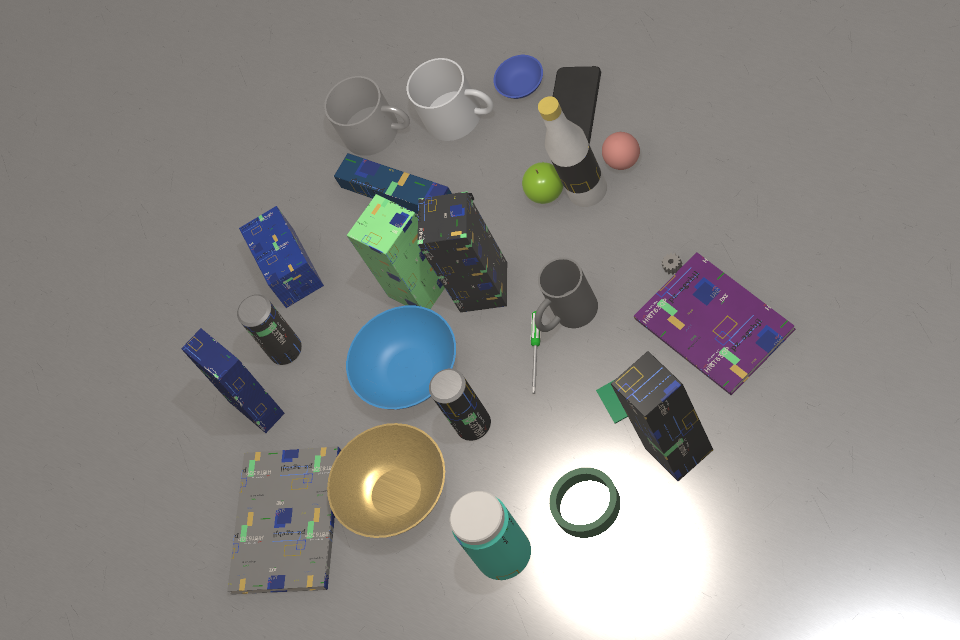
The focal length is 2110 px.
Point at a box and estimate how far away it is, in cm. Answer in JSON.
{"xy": [395, 253], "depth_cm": 299.6}
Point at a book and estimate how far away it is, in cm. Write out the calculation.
Location: (283, 522)
Edges: (277, 591), (291, 450)
Apparent span = sqrt((291 - 277)^2 + (591 - 450)^2) = 142 px
Actual span ≈ 21.4 cm
Distance from the camera = focal length * actual span / apparent span = 2110 * 21.4 / 142 = 318.0 cm
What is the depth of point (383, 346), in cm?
311.6
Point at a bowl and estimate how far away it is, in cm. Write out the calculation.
Location: (518, 76)
Edges: (494, 77), (542, 77)
Apparent span = 542 - 494 = 48 px
Actual span ≈ 7.5 cm
Distance from the camera = focal length * actual span / apparent span = 2110 * 7.5 / 48 = 329.7 cm
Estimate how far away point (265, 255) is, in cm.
317.6
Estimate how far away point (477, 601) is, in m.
2.893
